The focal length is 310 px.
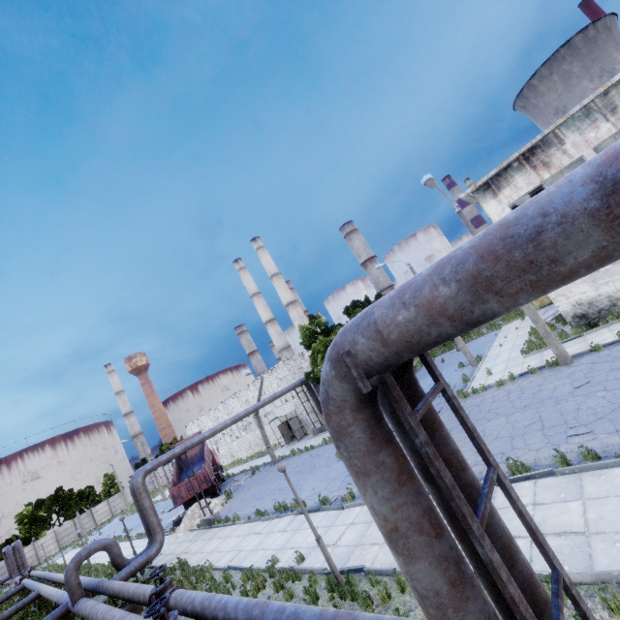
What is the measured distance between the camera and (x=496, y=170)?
17469 millimetres

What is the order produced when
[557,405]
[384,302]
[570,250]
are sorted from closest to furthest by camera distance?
1. [570,250]
2. [384,302]
3. [557,405]

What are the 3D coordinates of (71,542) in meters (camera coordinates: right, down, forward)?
(-42.20, 41.00, 54.78)

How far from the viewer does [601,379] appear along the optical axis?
11062 millimetres

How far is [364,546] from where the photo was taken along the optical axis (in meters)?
9.20

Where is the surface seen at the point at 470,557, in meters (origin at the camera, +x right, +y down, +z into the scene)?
(1.81, 2.79, 3.49)

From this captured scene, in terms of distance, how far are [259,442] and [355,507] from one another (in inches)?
1109

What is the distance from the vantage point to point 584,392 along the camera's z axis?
1079 cm

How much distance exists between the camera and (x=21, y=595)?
3159cm

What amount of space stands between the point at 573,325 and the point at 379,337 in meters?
20.0

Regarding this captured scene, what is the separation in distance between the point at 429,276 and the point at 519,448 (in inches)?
412

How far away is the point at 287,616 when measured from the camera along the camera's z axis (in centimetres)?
614

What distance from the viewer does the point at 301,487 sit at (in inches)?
686

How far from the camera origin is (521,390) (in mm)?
13820

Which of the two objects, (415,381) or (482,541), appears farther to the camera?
(415,381)

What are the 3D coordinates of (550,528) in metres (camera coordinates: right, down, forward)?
(4.96, 4.50, 6.39)

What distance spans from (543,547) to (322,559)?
28.8 feet

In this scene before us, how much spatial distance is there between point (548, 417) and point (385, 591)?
776 cm

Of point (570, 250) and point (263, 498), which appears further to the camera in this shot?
point (263, 498)

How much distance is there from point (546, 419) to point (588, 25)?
10966cm

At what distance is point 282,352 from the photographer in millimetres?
59375

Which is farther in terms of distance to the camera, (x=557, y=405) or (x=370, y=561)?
(x=557, y=405)

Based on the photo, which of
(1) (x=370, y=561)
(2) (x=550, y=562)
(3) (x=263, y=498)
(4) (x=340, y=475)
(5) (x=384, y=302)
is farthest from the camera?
(3) (x=263, y=498)
